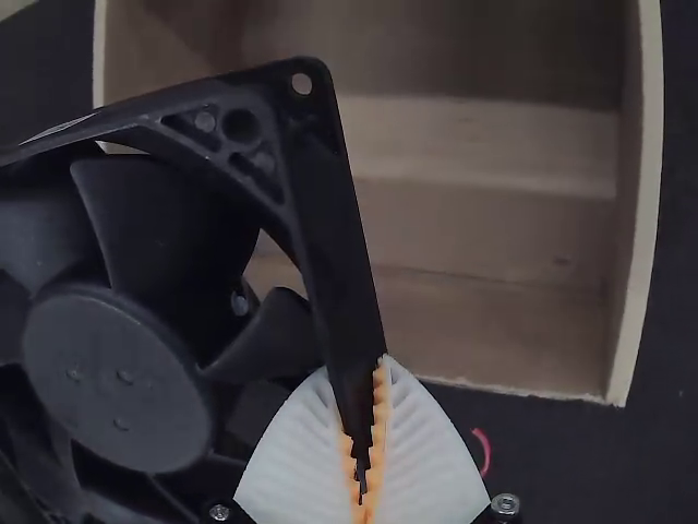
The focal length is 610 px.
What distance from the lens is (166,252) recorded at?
110 mm

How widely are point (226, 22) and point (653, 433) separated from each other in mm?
263

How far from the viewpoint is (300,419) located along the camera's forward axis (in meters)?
0.120

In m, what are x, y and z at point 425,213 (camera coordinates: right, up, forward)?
(0.028, 0.025, 0.244)

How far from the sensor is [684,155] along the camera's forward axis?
19.6 cm

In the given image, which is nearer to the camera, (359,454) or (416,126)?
(359,454)

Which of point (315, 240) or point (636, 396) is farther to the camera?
point (636, 396)

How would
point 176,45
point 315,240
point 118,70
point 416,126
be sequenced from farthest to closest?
point 416,126 > point 176,45 > point 118,70 > point 315,240

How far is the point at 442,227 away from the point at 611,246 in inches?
2.77

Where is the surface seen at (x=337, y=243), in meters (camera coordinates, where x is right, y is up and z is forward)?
(-0.004, 0.006, 0.116)

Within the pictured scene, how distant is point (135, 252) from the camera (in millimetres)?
107

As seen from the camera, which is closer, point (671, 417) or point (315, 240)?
point (315, 240)

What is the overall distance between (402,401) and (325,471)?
0.91 inches

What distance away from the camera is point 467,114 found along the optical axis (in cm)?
22.5

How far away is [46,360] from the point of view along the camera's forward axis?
115 millimetres

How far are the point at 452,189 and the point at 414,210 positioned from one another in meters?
0.019

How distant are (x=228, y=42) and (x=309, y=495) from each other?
0.200 m

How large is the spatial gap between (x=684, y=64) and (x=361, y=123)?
0.140 metres

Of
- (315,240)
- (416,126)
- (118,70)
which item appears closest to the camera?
(315,240)

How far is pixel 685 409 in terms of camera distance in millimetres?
221

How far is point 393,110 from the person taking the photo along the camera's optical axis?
0.237m

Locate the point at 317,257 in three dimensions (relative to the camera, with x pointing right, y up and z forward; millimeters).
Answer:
(-7, 3, 108)

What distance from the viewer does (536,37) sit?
205 mm
